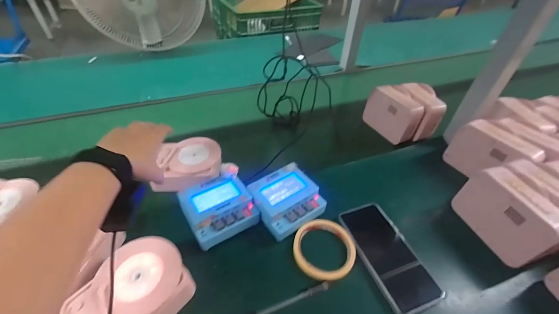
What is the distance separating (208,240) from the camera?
14.95 inches

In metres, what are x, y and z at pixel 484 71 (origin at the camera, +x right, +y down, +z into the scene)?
(0.394, -0.165, 0.504)

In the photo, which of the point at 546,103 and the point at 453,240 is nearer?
the point at 453,240

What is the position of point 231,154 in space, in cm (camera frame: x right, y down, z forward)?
(-13.0, -0.8, 68.3)

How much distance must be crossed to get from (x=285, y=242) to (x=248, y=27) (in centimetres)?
115.1

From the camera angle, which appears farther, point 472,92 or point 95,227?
point 472,92

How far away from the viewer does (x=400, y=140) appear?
0.61m

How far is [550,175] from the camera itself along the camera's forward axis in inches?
16.15

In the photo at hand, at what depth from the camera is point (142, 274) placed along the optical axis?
1.053 ft

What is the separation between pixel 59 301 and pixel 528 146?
66.5 cm

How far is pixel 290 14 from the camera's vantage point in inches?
52.67

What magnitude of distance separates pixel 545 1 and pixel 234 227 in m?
0.59

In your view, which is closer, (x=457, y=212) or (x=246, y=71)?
(x=457, y=212)

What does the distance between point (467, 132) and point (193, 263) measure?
549mm

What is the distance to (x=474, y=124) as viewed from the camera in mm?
510

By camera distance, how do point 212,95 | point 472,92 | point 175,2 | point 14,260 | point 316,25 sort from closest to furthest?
1. point 14,260
2. point 472,92
3. point 212,95
4. point 175,2
5. point 316,25

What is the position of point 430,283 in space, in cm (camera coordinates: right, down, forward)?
(20.9, 17.6, 36.0)

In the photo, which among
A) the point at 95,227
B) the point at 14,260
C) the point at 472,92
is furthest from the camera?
the point at 472,92

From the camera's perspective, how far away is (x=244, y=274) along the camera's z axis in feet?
1.25

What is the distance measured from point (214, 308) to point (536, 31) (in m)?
0.66

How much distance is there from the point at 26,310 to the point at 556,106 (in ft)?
2.81

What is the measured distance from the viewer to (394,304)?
341 mm

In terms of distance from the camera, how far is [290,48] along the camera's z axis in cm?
99.9
